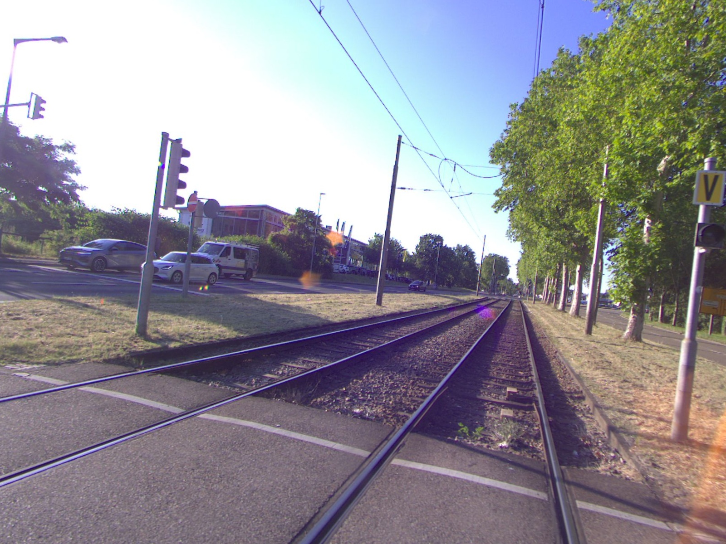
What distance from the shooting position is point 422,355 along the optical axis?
10305mm

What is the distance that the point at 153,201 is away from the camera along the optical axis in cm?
760

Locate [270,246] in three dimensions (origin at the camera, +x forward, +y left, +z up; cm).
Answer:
(4837, 974, 256)

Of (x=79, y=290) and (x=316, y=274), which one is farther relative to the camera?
(x=316, y=274)

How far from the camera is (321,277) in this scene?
2325 inches

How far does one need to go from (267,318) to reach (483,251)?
6362 centimetres

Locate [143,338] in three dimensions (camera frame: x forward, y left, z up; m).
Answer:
(7.57, 3.59, -1.07)

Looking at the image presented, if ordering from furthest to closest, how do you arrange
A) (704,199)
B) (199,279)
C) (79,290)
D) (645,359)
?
(199,279) > (79,290) > (645,359) > (704,199)

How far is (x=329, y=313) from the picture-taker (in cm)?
1618

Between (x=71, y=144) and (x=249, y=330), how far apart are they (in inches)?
885

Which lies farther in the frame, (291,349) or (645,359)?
(645,359)

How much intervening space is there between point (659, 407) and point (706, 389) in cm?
342

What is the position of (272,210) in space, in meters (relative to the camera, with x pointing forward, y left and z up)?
(75.67, 14.85, 9.79)

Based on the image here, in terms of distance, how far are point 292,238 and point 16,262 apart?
34418mm

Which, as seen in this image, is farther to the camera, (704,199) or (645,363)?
(645,363)

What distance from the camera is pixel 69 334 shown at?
7.23m

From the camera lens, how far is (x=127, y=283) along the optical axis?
2008cm

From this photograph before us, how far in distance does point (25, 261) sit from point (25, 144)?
5.57 metres

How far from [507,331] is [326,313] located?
8.67 meters

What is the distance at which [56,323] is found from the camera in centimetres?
806

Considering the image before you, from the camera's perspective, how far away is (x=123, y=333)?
7905mm

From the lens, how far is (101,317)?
9249 mm

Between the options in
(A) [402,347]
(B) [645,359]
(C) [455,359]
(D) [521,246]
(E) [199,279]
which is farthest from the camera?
(D) [521,246]
